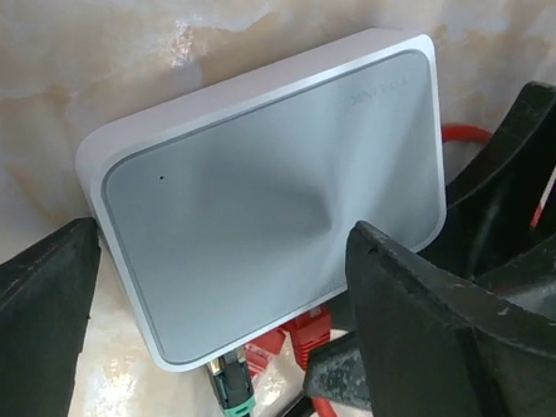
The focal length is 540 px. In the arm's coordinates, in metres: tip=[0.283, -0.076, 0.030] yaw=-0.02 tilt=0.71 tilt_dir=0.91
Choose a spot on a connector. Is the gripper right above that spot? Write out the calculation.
Connector: at (231, 377)
Spot straight below the gripper: (216, 234)
Gap right in the image ≈ 0.010 m
Gap up in the image ≈ -0.058 m
Image right, in the arm's axes = (cos(yaw), sin(yaw)) = (cos(-0.02), sin(-0.02)) = (1.000, -0.020)
Image up, in the arm's axes = (-sin(yaw), cos(yaw)) = (0.020, 1.000)
Move = gap right × image right + gap up × image up = 0.010 × (1.000, -0.020) + (-0.058) × (0.020, 1.000) = (0.009, -0.058) m
New position = tip + move = (0.283, -0.076) + (0.009, -0.058) = (0.292, -0.134) m
Distance to move = √(0.009² + (-0.058)²) = 0.059 m
Lined up (within 0.02 m)? 0.059 ≥ 0.02, so no
